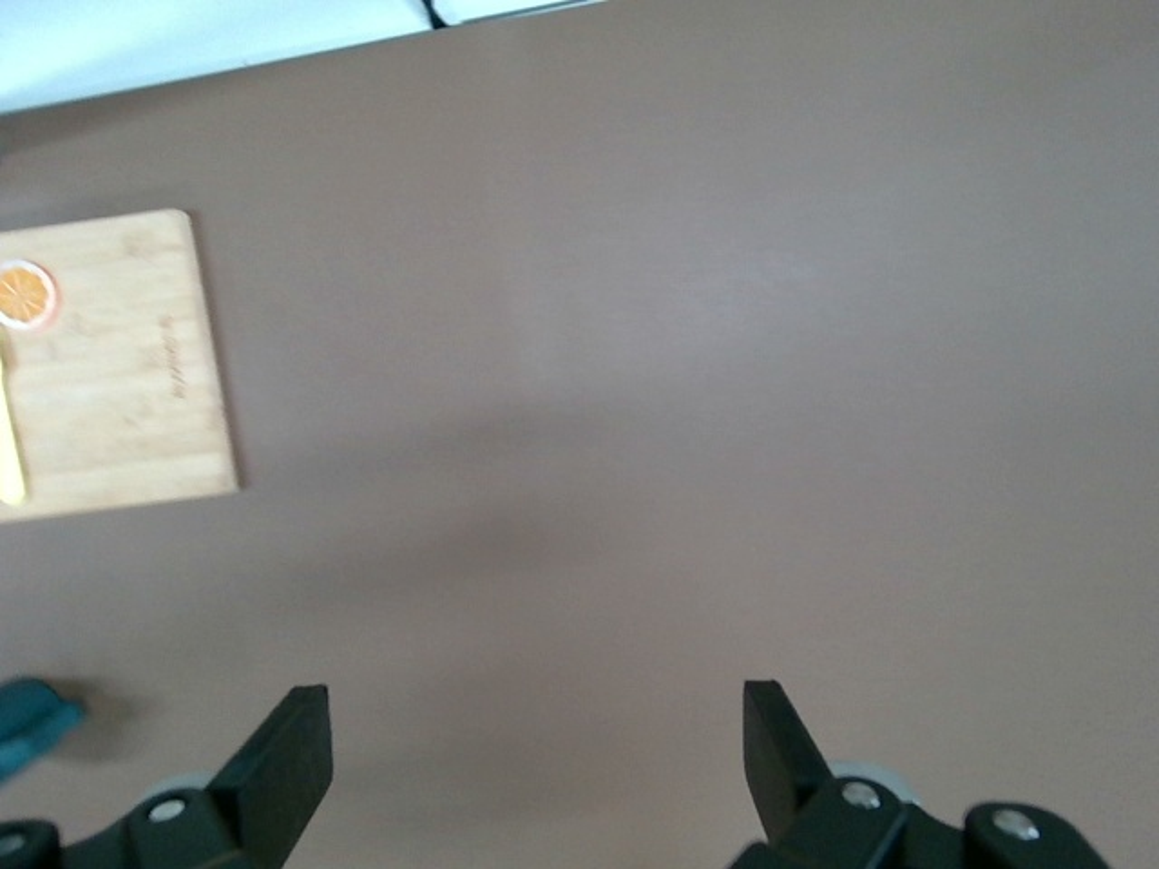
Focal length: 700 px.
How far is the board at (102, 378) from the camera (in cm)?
58.7
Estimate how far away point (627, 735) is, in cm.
62.2
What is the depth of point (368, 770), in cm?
63.7
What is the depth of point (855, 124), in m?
0.55
